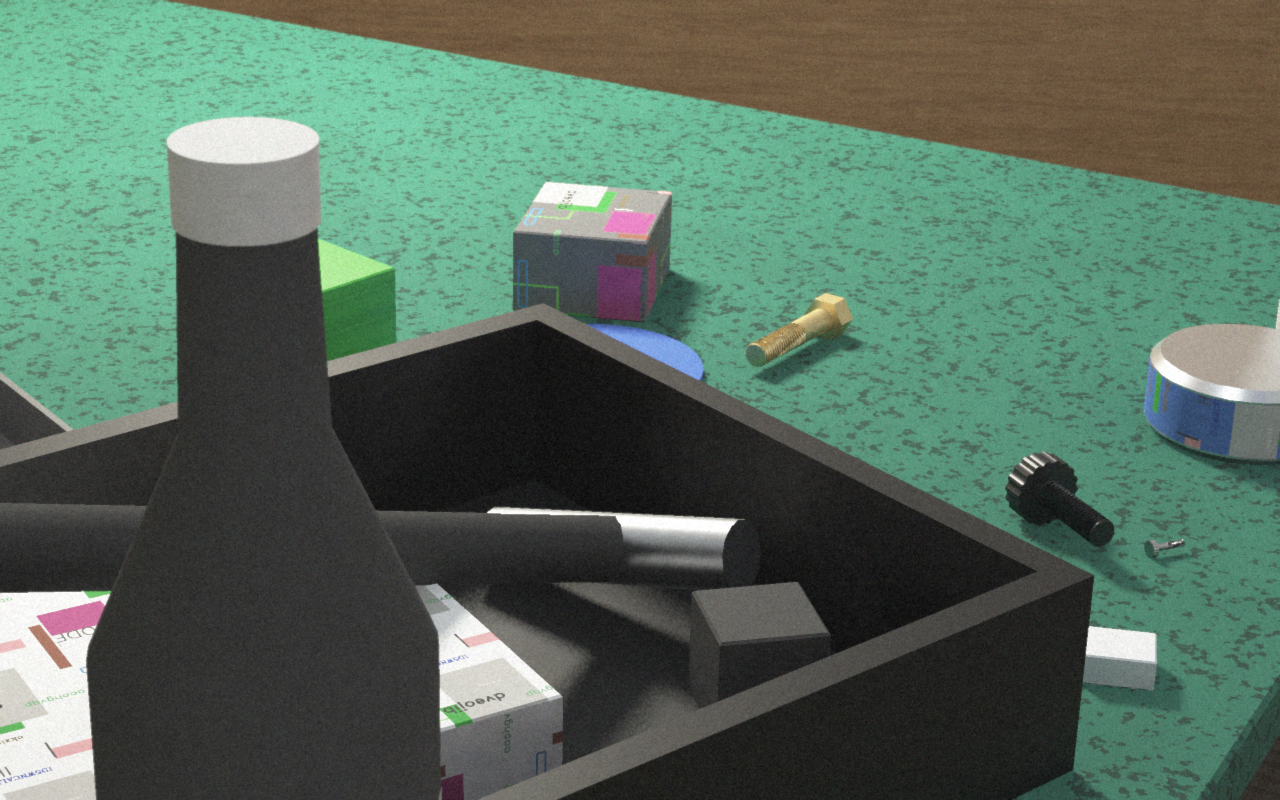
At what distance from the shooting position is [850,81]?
345.7cm

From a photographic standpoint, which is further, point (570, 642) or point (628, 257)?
point (628, 257)

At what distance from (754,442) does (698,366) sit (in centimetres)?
23.6

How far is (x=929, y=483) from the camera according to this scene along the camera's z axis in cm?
106.1

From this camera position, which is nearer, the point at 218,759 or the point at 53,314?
the point at 218,759

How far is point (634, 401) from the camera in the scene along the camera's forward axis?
0.980m

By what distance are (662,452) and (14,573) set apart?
13.67 inches

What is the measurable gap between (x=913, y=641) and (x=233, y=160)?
35.9cm

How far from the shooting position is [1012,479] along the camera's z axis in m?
1.020

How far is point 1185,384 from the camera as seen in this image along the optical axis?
1.084 m

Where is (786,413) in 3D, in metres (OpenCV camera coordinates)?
(0.066, 0.006, 1.124)

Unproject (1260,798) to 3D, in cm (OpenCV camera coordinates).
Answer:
(54.2, 34.8, 219.0)

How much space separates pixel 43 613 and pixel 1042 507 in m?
0.415

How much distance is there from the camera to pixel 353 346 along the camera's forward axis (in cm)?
111.5

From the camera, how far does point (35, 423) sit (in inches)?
41.03

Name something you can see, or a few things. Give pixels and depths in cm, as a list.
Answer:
- cube [751,638]: 84.8 cm
- bolt [1155,547]: 99.8 cm

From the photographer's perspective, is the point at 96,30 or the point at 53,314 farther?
the point at 96,30

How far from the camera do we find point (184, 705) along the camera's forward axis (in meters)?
0.512
